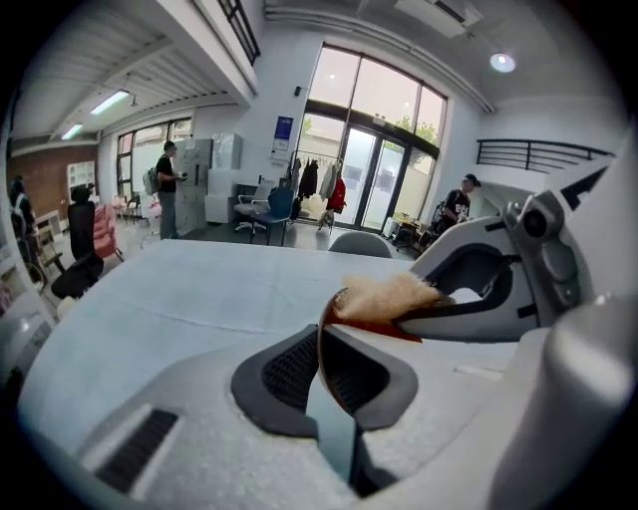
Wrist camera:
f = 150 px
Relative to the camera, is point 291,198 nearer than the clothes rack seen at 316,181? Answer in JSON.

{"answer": true}

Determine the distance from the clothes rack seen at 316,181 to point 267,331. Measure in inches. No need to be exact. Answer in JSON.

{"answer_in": 120}

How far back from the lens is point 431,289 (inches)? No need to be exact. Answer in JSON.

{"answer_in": 3}

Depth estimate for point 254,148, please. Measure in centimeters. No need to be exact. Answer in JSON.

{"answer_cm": 254}

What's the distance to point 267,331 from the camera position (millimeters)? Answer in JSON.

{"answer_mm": 216}

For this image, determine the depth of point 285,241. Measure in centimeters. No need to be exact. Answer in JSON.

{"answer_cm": 245}

